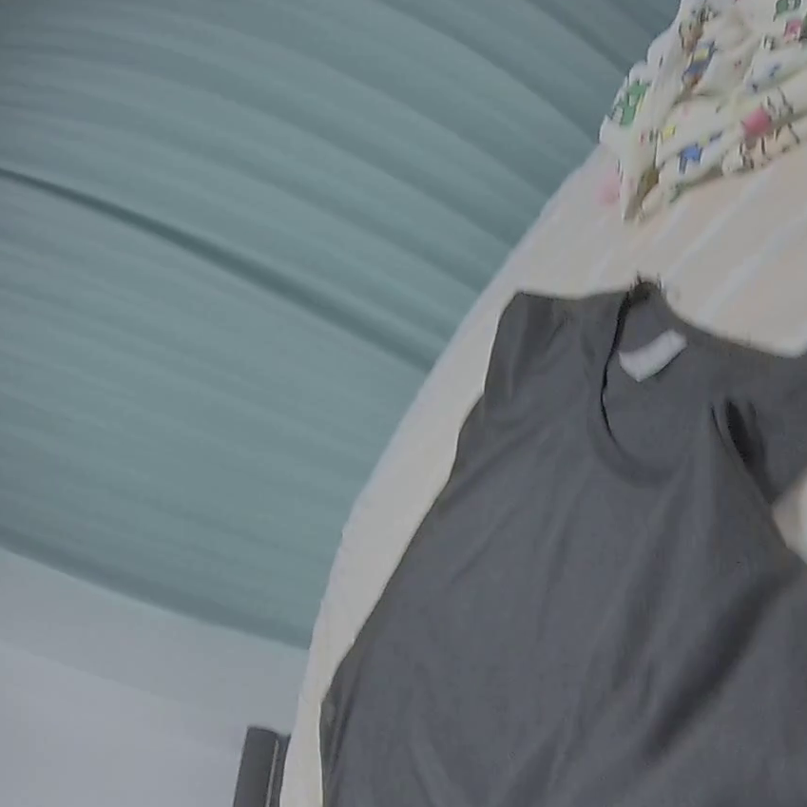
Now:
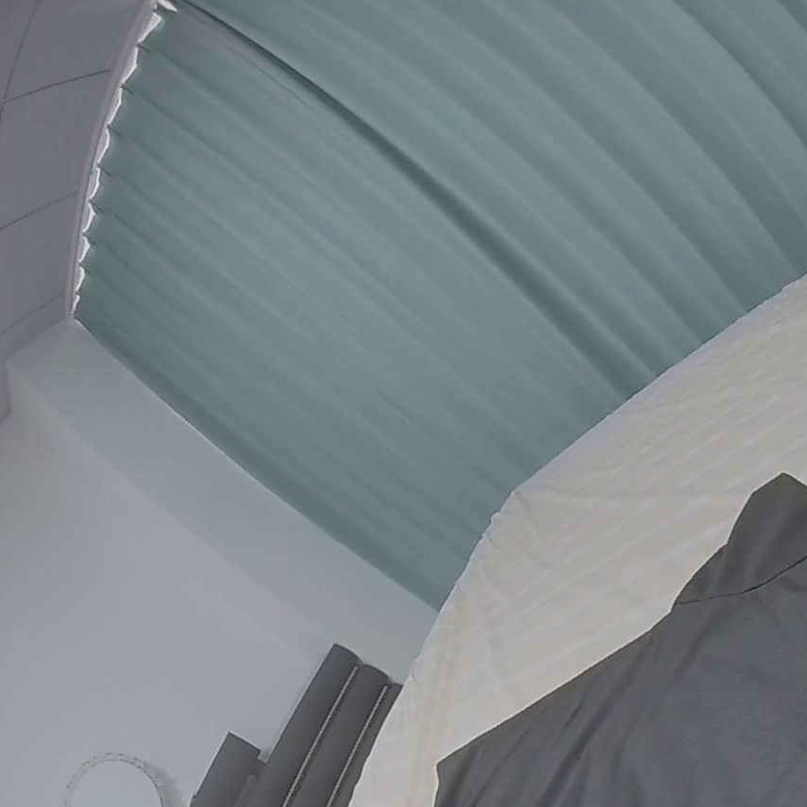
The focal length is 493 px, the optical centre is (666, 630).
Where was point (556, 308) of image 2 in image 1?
[342, 312]
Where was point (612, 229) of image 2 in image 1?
[371, 219]
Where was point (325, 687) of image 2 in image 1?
[254, 773]
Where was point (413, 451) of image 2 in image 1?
[254, 504]
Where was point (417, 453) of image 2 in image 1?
[259, 505]
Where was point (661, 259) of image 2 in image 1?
[425, 231]
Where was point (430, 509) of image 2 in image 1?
[290, 557]
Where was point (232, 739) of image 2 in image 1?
out of view
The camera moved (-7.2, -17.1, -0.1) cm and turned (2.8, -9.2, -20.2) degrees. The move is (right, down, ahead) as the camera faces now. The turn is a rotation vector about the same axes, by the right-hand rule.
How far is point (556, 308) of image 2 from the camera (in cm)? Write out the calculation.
Match in image 1: (342, 312)
Lens distortion: too large to triangulate
Estimated depth ≈ 139.6 cm
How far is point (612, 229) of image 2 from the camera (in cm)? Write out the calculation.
Match in image 1: (371, 219)
Lens distortion: too large to triangulate
Estimated depth ≈ 119.9 cm
